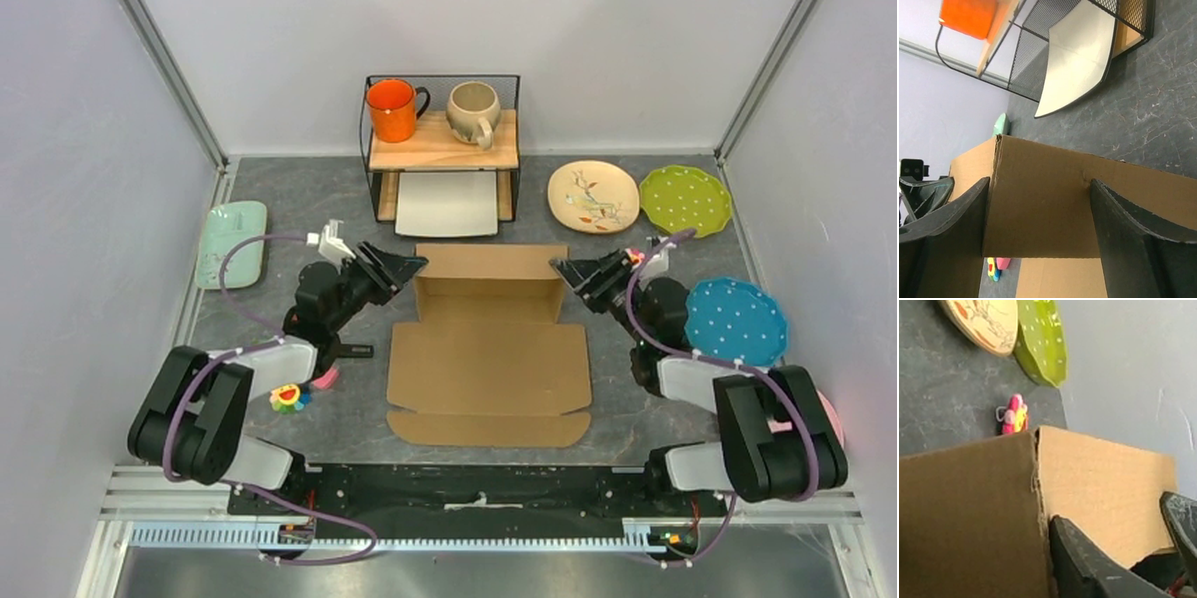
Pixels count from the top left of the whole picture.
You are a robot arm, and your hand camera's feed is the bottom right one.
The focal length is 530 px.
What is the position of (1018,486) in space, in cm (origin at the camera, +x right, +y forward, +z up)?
(-0.8, 13.0, -0.9)

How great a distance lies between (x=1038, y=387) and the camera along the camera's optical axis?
72.4 cm

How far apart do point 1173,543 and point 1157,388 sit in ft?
1.597

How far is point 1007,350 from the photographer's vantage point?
56.7 centimetres

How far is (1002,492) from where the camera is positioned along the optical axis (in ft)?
0.429

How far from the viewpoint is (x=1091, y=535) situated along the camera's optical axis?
17.8cm

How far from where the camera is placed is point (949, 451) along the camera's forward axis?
13.7 centimetres

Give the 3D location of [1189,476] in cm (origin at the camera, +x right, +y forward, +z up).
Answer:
(19.9, 79.2, -3.9)

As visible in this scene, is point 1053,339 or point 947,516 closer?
point 947,516

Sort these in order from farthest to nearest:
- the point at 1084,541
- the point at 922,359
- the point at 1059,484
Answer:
the point at 922,359
the point at 1059,484
the point at 1084,541

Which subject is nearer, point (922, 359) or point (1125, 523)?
point (1125, 523)

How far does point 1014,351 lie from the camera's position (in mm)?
652

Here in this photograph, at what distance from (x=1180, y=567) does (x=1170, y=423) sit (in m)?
0.435

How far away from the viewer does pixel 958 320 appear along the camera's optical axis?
47.4 cm

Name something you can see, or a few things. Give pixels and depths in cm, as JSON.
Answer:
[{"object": "raised wall", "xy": [937, 546], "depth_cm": 13.6}]

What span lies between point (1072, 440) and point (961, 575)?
5.9 cm

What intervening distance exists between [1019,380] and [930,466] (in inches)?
20.90

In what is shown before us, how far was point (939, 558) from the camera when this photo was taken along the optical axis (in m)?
0.135
